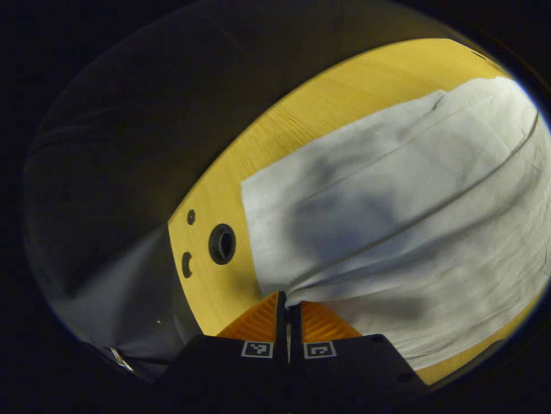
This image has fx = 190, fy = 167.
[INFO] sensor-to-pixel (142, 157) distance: 17.9 cm.
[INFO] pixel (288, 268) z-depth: 15.4 cm.
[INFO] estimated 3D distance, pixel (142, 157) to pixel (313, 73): 26.9 cm.
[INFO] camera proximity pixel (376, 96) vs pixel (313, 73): Pixel (376, 96).
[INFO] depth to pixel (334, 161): 15.8 cm.
